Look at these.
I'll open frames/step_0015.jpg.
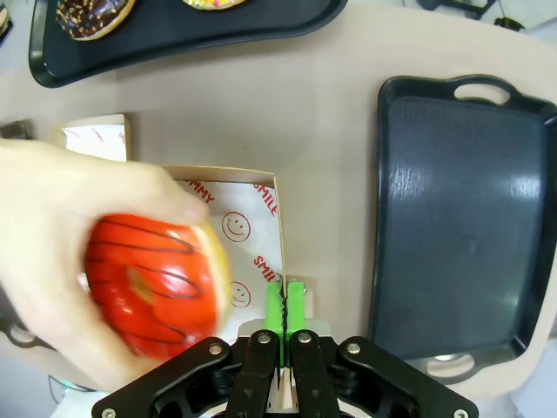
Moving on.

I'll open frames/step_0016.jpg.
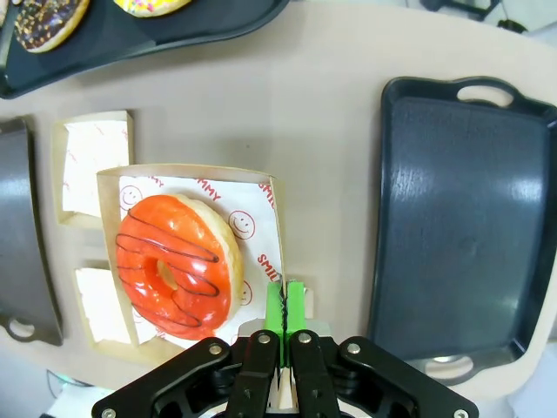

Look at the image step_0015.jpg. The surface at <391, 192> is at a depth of 351 mm.
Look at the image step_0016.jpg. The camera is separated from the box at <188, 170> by 149 mm.
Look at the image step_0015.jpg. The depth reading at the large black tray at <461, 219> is 351 mm.
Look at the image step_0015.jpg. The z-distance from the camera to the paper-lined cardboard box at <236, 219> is 150 mm.
